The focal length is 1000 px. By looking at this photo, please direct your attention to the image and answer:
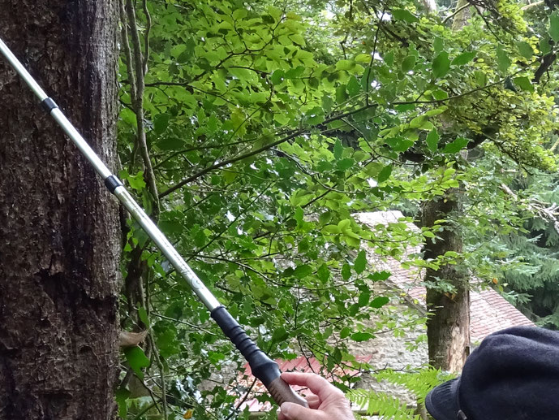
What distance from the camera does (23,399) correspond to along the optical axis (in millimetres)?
2081

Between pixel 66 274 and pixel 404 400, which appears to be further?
pixel 404 400

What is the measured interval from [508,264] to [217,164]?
1169 cm

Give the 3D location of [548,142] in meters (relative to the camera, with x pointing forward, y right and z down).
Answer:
(20.26, 5.27, -1.30)

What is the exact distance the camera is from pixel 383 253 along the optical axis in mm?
6262

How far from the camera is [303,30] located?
17.4ft

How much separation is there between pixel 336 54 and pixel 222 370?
5386 mm

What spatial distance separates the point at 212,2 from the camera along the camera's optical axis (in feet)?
16.6

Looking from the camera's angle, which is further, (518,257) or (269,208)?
(518,257)

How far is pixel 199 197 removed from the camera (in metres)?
4.62

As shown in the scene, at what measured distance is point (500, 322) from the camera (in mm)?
24140

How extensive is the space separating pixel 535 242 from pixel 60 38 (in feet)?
119

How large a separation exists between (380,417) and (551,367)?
357 centimetres

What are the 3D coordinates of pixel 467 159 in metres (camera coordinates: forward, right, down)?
(13.80, 2.52, -0.66)

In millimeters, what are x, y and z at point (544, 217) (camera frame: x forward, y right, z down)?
(19846, 5108, 166)

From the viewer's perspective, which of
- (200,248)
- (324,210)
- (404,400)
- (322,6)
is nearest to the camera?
(200,248)

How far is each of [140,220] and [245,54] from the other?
2918 mm

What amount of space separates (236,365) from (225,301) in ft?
1.53

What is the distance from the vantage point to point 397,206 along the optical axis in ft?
25.8

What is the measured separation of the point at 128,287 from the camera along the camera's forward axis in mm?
3594

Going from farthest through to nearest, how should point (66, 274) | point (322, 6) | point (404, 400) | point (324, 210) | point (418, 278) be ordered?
point (418, 278)
point (322, 6)
point (404, 400)
point (324, 210)
point (66, 274)

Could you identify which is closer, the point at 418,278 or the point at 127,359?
the point at 127,359

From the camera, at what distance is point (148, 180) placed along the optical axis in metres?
3.39
